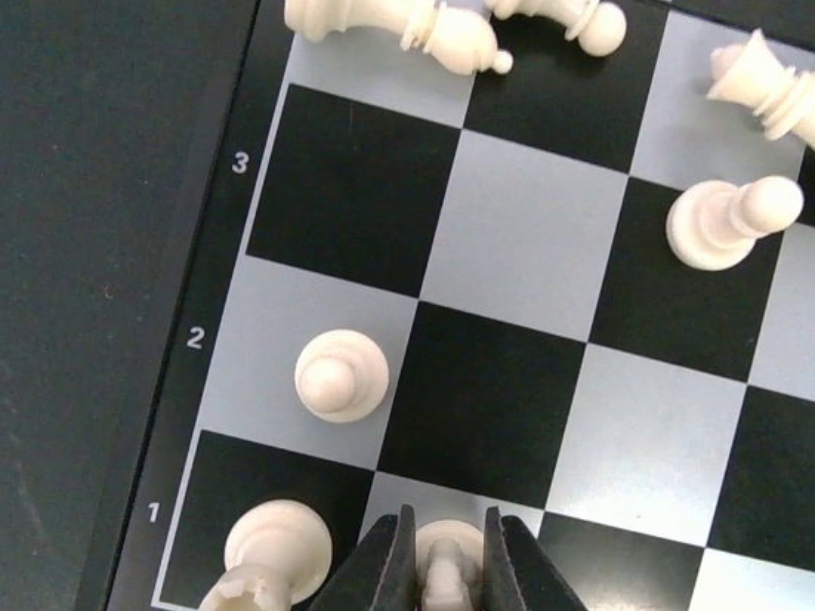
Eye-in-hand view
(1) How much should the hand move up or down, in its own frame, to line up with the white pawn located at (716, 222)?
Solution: 4.8 centimetres up
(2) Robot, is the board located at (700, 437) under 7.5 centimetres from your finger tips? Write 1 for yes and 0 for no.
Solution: 1
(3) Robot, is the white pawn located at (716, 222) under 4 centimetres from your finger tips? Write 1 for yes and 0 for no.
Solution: 0
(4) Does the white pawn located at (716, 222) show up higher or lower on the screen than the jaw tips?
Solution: higher
